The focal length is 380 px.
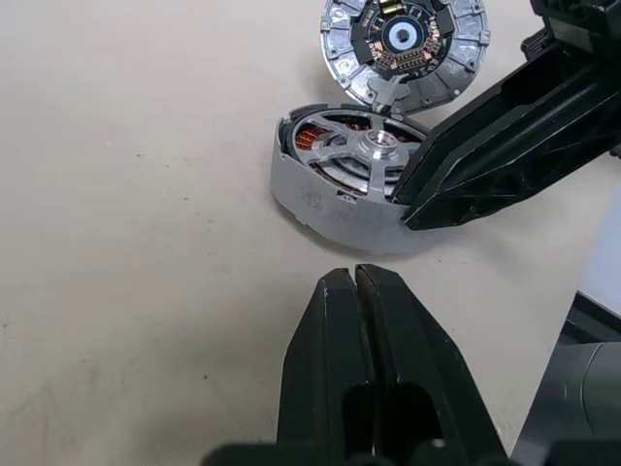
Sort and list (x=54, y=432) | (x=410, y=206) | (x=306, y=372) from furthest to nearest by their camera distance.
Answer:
(x=410, y=206), (x=54, y=432), (x=306, y=372)

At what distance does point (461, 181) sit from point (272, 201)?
77 mm

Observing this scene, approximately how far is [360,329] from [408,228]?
8.5 cm

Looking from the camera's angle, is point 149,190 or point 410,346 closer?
point 410,346

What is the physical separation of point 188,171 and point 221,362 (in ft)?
0.28

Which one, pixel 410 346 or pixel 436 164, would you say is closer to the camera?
pixel 410 346

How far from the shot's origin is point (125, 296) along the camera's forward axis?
126mm

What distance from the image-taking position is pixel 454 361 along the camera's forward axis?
0.07 meters

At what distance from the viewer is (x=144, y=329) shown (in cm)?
12.0

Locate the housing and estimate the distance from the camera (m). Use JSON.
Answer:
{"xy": [320, 199], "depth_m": 0.146}

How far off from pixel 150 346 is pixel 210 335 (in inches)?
0.70

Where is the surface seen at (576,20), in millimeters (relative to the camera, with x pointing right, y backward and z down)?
(84, -118, -67)

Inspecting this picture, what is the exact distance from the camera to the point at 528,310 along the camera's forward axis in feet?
0.50

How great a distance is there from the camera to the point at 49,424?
0.10m

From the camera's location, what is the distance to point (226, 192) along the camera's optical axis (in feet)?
0.54

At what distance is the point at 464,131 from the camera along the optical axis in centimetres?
14.2

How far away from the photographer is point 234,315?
12.8 centimetres

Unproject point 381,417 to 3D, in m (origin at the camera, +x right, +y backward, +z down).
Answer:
(0.012, -0.064, 0.031)

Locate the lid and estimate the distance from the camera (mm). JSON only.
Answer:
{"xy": [403, 44], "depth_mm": 180}
